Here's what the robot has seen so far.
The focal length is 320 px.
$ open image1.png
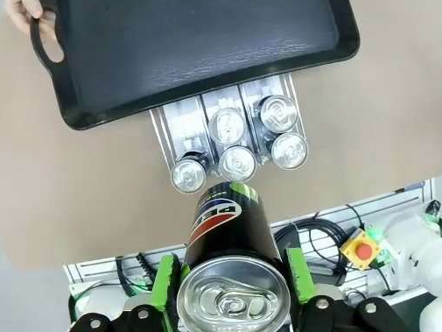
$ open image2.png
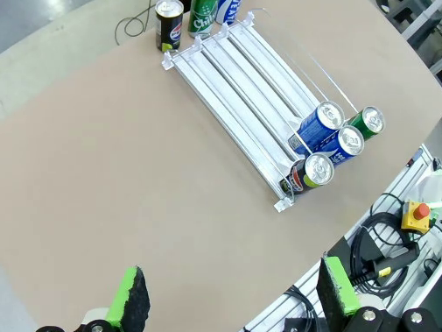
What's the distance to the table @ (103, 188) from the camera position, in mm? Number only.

541

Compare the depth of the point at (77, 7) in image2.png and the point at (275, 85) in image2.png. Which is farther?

point at (77, 7) in image2.png

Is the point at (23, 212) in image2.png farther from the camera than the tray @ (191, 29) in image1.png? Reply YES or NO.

YES

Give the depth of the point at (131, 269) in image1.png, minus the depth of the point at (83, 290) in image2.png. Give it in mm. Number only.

297

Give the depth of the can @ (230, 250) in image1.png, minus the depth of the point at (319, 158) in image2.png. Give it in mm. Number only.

-368

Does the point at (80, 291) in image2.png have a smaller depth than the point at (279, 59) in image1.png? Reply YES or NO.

NO

